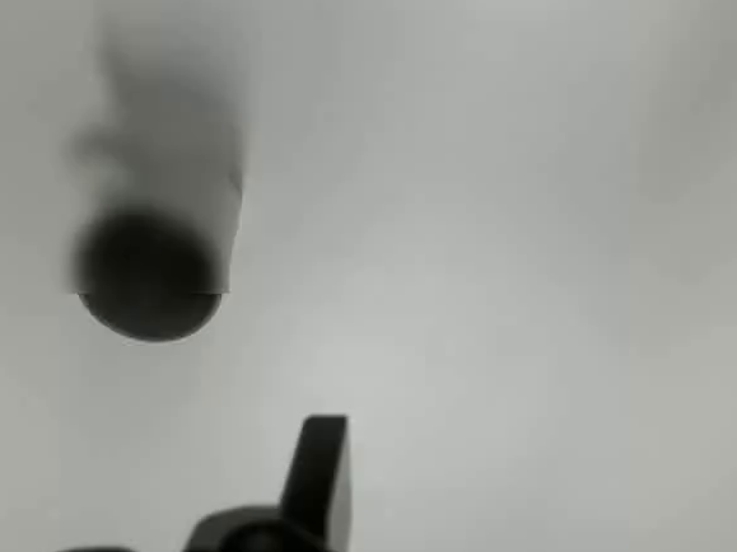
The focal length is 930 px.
Relative to the camera, is the point at (401, 443) nearer than the point at (127, 167)? Yes or no? no
Relative to the camera, is the point at (423, 344) nearer than the point at (297, 464)? Yes or no? no
Compute the depth of the point at (360, 531) in camera coordinates. Use cm. 79.3
I'd like the distance from the camera to the point at (117, 452). Use cm. 75.5
Estimate depth: the point at (285, 402). Use cm. 73.6
